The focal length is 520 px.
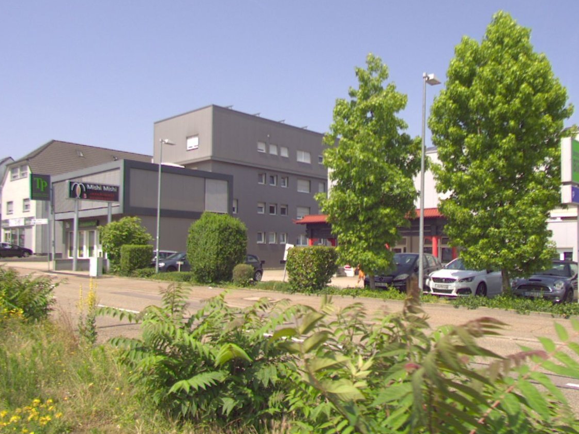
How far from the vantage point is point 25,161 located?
177ft

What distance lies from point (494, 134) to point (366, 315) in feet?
19.4

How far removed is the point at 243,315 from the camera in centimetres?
1351

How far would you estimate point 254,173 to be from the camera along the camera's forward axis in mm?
48808

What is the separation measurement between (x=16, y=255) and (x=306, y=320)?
44.5 metres

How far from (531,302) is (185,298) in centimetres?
1102

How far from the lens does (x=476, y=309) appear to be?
531 inches

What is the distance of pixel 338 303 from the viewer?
15.9 m

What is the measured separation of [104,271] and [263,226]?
2162 centimetres

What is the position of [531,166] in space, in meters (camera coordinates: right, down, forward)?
(6.15, -1.25, 12.84)

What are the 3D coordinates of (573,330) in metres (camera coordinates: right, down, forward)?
(5.97, 2.33, 10.45)

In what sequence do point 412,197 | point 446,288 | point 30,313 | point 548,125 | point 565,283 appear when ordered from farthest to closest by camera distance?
1. point 412,197
2. point 446,288
3. point 565,283
4. point 548,125
5. point 30,313

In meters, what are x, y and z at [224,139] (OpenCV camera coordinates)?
(-5.73, -6.69, 46.82)

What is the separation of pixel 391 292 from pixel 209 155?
107 ft

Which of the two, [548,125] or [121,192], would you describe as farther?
[121,192]

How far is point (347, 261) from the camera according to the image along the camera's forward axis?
1680 centimetres

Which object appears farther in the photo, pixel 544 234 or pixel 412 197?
pixel 412 197

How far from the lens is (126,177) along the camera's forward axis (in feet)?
122

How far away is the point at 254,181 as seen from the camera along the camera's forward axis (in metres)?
48.8

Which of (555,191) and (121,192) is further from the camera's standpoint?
(121,192)

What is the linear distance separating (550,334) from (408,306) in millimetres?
5013

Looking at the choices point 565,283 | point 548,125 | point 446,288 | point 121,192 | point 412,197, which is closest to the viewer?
point 548,125

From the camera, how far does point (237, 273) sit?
2103 centimetres
